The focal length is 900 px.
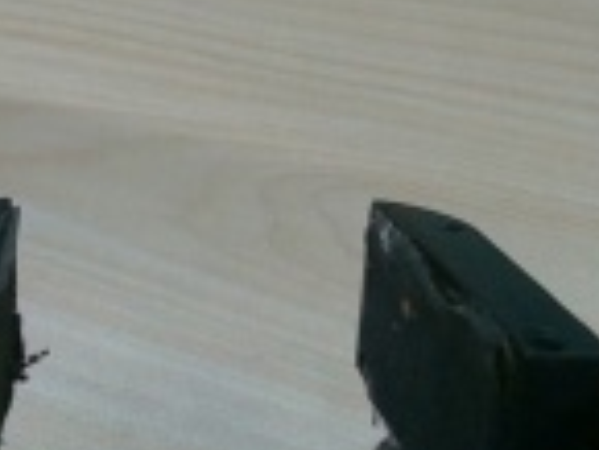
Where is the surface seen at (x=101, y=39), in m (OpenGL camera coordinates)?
(-0.056, 0.053, -0.247)

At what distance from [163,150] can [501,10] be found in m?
0.107

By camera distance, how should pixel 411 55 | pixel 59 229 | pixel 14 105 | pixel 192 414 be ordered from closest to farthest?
pixel 192 414, pixel 59 229, pixel 14 105, pixel 411 55

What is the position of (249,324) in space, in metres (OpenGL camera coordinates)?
(-0.011, -0.021, -0.190)

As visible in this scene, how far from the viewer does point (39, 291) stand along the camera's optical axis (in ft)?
0.625

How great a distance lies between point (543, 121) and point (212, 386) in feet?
0.364

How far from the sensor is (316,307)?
19.5cm

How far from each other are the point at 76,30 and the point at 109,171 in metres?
0.056

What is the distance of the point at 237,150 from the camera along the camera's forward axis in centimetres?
22.2

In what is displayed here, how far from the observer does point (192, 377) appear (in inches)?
7.11

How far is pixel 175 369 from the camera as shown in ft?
0.596

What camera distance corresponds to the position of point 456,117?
0.773 ft

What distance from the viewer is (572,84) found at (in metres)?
0.247

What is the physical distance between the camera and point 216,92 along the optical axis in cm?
23.6

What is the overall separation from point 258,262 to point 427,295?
11.3 centimetres

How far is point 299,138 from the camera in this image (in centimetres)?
22.7

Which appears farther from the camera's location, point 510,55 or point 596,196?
point 510,55

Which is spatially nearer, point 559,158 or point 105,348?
point 105,348

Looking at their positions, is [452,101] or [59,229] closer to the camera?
[59,229]

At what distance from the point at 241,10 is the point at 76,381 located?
0.127 metres

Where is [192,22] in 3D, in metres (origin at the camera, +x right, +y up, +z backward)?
(-0.031, 0.058, -0.254)

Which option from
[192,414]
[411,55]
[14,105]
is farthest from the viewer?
[411,55]

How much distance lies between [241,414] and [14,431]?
44 millimetres
